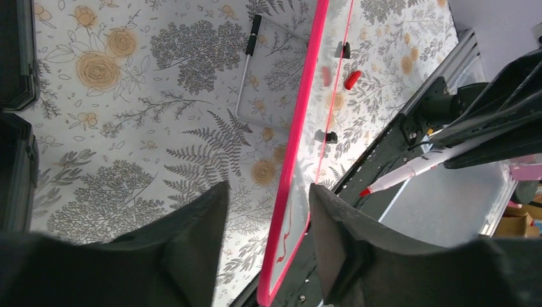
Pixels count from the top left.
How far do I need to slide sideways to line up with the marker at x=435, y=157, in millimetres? 103mm to the right
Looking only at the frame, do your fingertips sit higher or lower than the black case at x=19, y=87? lower
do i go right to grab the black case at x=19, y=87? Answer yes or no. no
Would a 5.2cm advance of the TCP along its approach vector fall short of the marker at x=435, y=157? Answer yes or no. no
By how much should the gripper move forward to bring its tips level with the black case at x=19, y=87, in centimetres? 10.2cm
